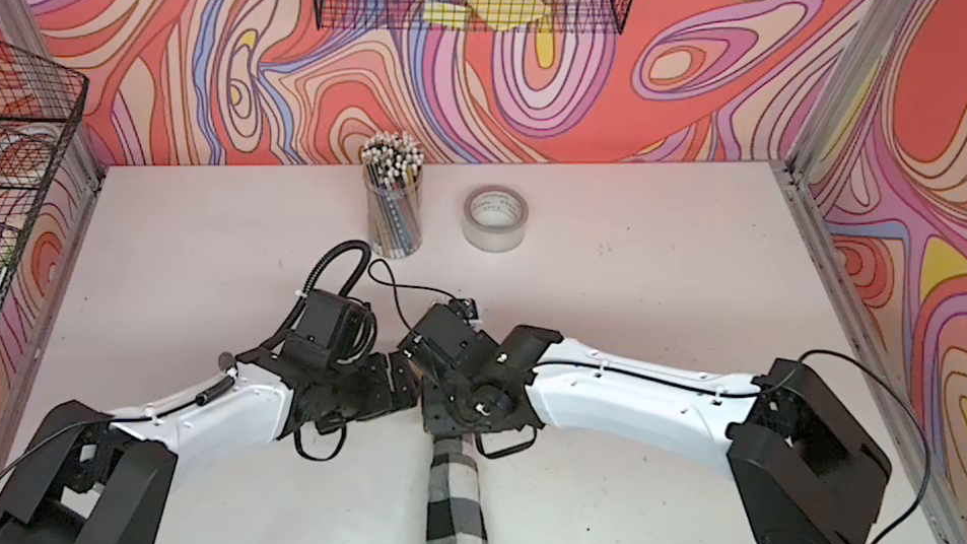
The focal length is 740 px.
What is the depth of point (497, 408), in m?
0.636
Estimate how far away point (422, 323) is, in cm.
69.9
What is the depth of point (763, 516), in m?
0.489
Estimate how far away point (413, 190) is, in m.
1.025
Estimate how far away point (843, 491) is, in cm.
49.7
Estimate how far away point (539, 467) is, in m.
0.908
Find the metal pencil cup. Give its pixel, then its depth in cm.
(392, 160), 98.5 cm
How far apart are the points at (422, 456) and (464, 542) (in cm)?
14.5
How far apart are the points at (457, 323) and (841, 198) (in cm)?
80.2
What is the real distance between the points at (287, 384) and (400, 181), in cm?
40.8
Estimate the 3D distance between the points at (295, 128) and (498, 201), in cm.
35.2
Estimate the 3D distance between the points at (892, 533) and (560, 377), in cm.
24.9
